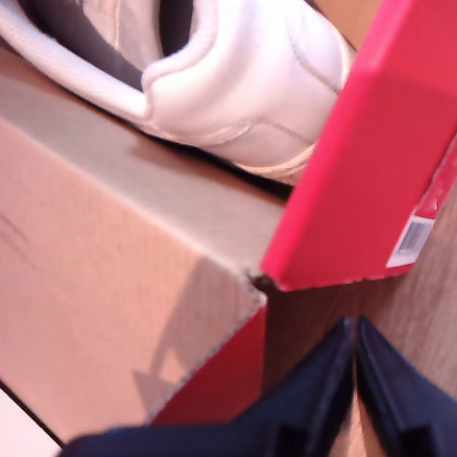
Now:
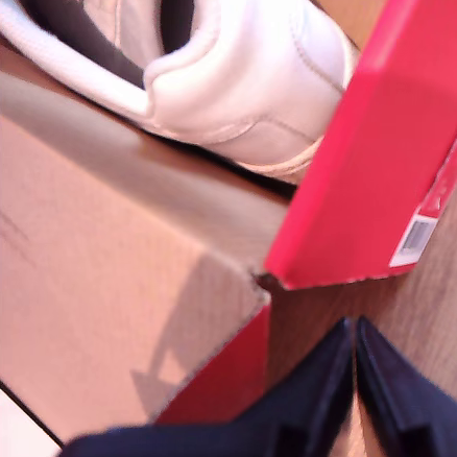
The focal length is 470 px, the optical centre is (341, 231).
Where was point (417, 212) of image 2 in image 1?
[414, 213]
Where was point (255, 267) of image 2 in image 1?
[251, 269]
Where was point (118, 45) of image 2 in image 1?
[117, 47]
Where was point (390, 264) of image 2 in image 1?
[387, 265]
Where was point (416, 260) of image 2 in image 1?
[414, 261]
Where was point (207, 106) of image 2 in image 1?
[205, 109]
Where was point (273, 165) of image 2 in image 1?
[272, 166]
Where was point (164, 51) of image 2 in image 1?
[162, 54]
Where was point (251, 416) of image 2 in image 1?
on the gripper
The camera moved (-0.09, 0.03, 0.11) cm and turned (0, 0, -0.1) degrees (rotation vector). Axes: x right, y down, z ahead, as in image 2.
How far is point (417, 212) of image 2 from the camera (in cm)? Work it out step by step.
In image 1: (414, 213)
Lens distortion: small
With the camera's turn undone = (414, 213) rotated by (0, 0, 0.1) degrees = (414, 213)
Shift in x = 414 - 417 = -3 px, too small to triangulate
Estimated depth ≈ 15.9 cm
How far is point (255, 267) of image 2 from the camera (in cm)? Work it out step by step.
In image 1: (251, 269)
Lens distortion: small
With the camera's turn undone = (251, 269) rotated by (0, 0, 0.1) degrees = (251, 269)
Shift in x = 251 - 255 = -4 px, too small to triangulate
Estimated depth ≈ 10.2 cm
